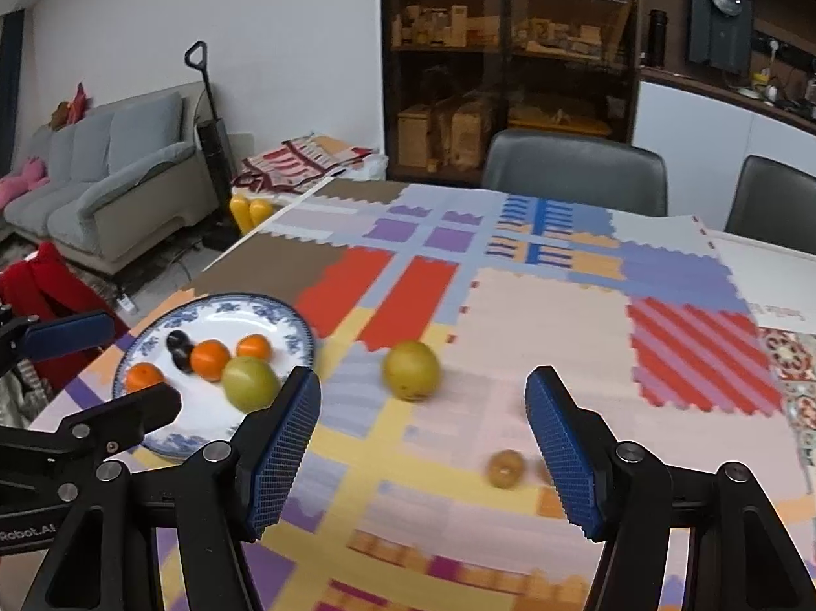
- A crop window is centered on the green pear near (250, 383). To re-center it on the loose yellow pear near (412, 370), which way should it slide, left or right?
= right
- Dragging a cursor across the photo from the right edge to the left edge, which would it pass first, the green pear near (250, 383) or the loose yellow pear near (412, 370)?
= the loose yellow pear
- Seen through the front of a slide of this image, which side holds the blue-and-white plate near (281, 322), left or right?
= left
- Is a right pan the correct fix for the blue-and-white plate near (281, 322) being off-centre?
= no
